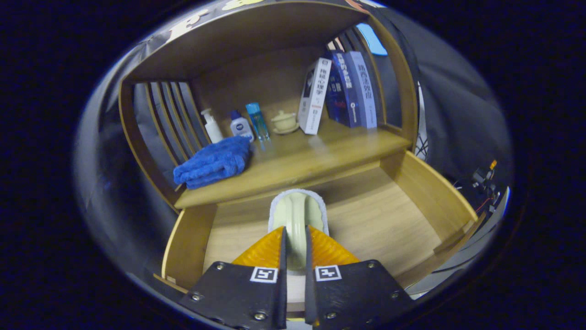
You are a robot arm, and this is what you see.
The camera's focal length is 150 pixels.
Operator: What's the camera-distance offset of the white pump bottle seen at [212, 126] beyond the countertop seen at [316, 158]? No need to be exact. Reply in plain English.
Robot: Subtracting the depth of the countertop seen at [316, 158] from that of the white pump bottle seen at [212, 126] gives 13 centimeters.
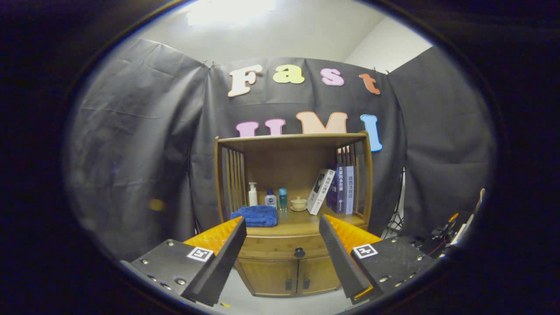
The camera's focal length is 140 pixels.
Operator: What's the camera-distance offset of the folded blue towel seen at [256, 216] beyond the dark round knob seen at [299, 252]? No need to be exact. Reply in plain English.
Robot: Subtracting the depth of the dark round knob seen at [299, 252] from that of the folded blue towel seen at [256, 216] gives 11 centimeters.
